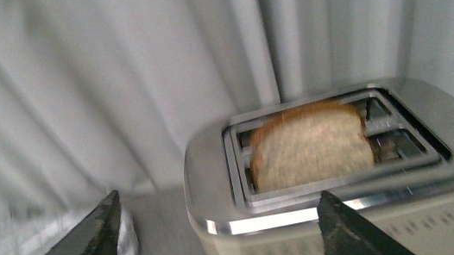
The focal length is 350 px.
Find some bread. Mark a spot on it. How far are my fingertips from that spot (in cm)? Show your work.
Where the fingertips would meet: at (212, 200), depth ≈ 10.0 cm
Bread: at (314, 142), depth ≈ 26.7 cm
Ahead = object depth − fingertip depth = 26.7 − 10.0 = 16.7 cm
Right of the fingertips ≈ 9.3 cm
Down from the fingertips ≈ -0.7 cm
Distance = √(ahead² + right² + down²) = √(16.7² + 9.3² + (-0.7)²) = 19.1 cm
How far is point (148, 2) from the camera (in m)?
0.39
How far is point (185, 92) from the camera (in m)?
0.47
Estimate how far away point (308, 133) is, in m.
0.27
